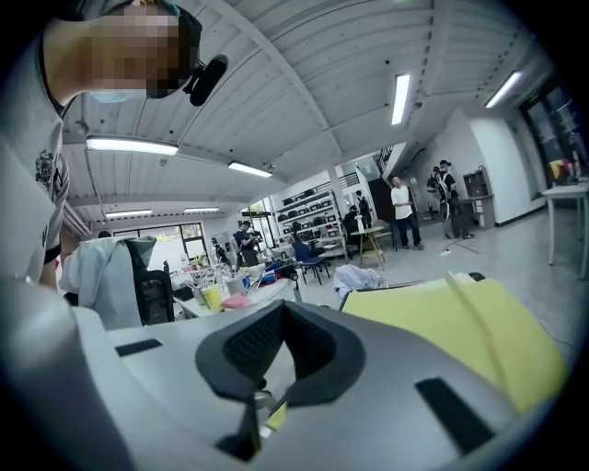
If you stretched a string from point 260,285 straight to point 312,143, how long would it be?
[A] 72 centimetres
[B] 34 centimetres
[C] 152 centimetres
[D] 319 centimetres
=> [D]
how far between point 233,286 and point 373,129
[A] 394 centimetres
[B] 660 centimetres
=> [A]
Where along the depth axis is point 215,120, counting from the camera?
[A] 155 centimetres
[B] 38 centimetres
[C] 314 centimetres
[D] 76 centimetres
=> [A]
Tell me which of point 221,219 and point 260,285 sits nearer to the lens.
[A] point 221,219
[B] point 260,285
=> [B]
